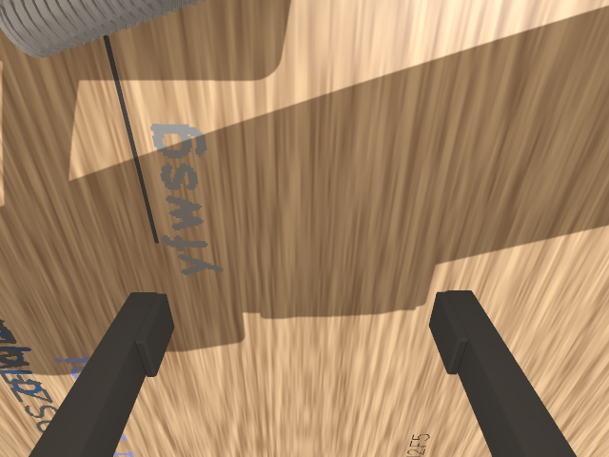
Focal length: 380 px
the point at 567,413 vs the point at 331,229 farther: the point at 567,413
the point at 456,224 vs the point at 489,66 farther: the point at 456,224
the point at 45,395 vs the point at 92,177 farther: the point at 45,395
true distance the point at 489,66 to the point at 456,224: 1.6 in
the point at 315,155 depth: 3.6 in
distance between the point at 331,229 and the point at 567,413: 5.1 in
